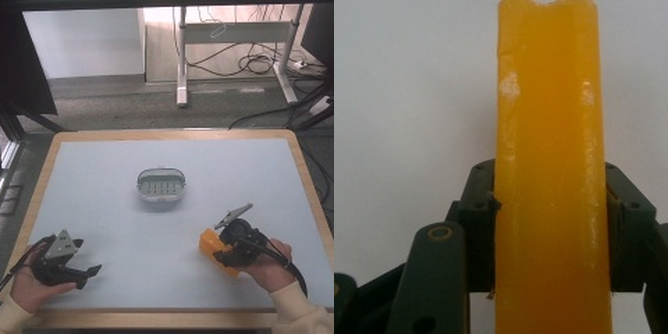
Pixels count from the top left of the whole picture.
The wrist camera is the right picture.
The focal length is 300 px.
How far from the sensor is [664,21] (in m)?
0.155

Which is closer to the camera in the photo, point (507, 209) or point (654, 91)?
point (507, 209)

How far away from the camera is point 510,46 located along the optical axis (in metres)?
0.083

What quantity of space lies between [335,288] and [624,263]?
6.5cm

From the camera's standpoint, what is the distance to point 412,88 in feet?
0.532

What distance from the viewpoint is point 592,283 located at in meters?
0.075

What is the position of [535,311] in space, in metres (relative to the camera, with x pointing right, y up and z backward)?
(0.009, -0.036, -0.074)

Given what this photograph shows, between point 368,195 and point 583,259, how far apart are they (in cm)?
12.0

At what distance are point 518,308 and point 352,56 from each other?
0.516 ft

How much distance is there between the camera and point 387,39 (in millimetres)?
167

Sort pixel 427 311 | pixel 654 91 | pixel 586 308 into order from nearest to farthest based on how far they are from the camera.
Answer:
pixel 427 311
pixel 586 308
pixel 654 91

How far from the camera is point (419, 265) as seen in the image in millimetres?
61

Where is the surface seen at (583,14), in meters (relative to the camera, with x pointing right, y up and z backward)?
(0.023, 0.041, -0.081)

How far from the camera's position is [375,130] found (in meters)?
0.160

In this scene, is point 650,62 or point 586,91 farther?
point 650,62

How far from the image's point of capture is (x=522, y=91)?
0.082 meters
